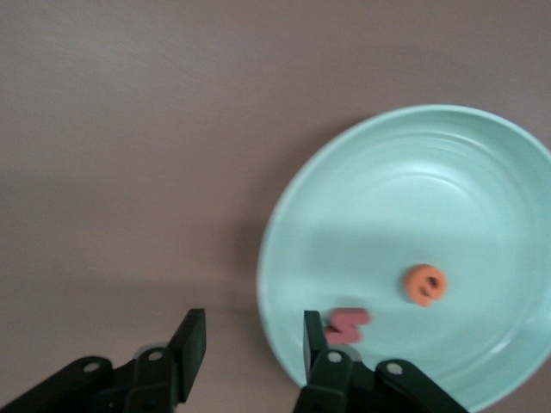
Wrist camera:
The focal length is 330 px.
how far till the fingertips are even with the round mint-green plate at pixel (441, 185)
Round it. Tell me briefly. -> 0.05 meters.
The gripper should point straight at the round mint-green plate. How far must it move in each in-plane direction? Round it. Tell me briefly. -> Shift it 0.11 meters to the right and 0.07 meters up.
